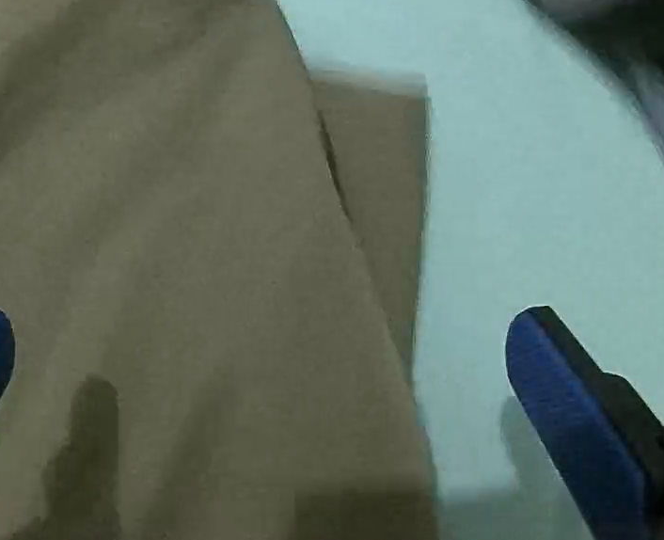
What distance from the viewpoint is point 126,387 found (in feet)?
0.53

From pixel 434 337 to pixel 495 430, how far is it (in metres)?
0.04

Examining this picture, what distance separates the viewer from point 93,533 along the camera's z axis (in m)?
0.14

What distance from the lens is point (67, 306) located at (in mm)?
171

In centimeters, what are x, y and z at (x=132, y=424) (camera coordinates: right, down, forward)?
(-5.5, 4.7, 15.5)

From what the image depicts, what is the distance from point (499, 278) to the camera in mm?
220

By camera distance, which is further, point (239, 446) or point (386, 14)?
point (386, 14)

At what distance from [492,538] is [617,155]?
0.542 feet

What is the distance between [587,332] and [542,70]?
130 millimetres

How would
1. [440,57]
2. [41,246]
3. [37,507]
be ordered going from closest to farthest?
1. [37,507]
2. [41,246]
3. [440,57]

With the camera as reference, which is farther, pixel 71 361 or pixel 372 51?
pixel 372 51

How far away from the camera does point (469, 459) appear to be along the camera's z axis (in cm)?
19.5

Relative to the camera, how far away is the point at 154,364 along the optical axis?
164mm

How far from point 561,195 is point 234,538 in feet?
0.59

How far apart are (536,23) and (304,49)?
12.4 cm

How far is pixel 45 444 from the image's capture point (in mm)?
151

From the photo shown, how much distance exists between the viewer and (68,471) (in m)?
0.15

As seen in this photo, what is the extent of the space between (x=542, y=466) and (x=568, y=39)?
0.662 feet

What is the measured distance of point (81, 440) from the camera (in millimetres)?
152

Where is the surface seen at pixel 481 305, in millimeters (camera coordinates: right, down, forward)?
(57, 15, 217)

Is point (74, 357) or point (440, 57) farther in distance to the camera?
point (440, 57)

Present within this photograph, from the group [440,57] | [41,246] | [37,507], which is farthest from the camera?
[440,57]

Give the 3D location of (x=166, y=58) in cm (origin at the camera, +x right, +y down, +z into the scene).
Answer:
(-6.7, -8.5, 21.6)
